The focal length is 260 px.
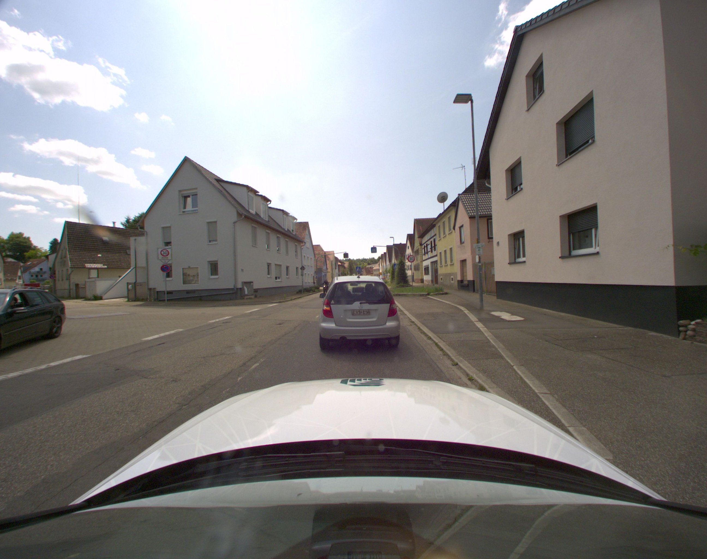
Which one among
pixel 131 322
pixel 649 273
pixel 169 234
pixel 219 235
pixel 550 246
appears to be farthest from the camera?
pixel 169 234

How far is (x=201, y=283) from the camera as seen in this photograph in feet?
67.7

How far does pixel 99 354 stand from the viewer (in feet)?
18.6

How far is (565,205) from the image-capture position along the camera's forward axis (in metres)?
7.84

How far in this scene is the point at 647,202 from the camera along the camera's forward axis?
5.39 meters

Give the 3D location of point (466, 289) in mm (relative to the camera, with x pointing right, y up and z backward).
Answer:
(8109, -830, -19788)

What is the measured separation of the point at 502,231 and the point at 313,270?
34.1 metres

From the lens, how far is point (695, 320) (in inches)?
184

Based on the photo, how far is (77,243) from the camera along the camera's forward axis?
3286 cm

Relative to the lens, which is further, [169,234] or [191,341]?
[169,234]

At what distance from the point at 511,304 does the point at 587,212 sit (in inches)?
176

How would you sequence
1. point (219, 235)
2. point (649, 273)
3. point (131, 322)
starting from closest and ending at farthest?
point (649, 273), point (131, 322), point (219, 235)

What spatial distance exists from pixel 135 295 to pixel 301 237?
20105mm

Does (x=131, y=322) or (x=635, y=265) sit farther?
(x=131, y=322)

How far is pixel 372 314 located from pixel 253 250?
63.8ft

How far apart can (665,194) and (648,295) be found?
1.97 metres

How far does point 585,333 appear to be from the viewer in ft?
18.3

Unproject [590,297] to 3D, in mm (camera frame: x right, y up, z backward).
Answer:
(6169, -525, -7029)

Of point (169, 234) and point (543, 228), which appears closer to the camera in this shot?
point (543, 228)

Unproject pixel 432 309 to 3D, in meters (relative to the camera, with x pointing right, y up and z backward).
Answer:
(3.22, -1.36, -11.53)

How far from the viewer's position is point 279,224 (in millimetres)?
30082

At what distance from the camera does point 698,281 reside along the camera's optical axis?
493 cm

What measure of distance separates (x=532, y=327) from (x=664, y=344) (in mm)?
2244
